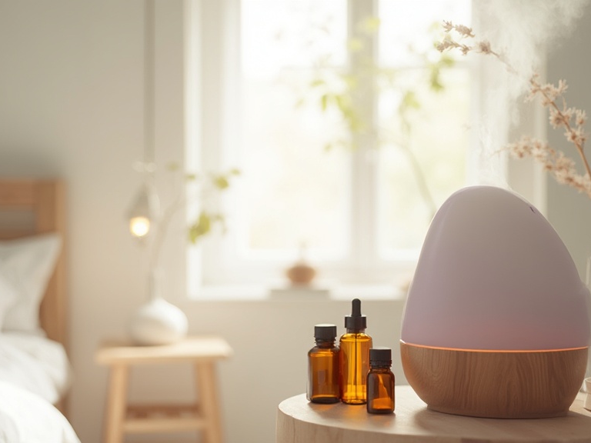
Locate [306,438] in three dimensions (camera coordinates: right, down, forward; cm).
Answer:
(1, 28, 111)

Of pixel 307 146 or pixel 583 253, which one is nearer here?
pixel 583 253

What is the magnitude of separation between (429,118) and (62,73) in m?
1.33

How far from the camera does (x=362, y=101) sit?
10.2 ft

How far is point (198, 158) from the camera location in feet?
10.1

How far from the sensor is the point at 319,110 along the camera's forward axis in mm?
3174

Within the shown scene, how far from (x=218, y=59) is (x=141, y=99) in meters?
0.45

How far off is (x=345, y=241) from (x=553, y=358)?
2.06m

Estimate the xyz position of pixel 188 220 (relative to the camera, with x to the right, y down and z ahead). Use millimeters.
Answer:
(-354, -4, 2804)

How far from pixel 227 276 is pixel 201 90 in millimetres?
692

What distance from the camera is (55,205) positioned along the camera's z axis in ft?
8.79

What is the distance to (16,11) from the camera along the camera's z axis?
2.78 meters

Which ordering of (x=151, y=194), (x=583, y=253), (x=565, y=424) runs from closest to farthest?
(x=565, y=424) → (x=583, y=253) → (x=151, y=194)

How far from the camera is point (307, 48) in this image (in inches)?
123

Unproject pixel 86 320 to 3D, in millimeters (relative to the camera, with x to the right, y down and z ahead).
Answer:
(-683, 323, 2772)

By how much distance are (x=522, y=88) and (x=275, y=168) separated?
1672 mm

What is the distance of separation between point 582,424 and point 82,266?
6.50 feet

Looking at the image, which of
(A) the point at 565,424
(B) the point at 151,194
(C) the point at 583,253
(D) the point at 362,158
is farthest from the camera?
(D) the point at 362,158

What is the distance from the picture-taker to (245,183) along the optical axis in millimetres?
3194

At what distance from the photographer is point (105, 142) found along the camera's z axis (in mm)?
2785

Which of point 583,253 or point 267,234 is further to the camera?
point 267,234

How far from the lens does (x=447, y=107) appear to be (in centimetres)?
318

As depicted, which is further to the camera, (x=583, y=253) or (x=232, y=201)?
(x=232, y=201)
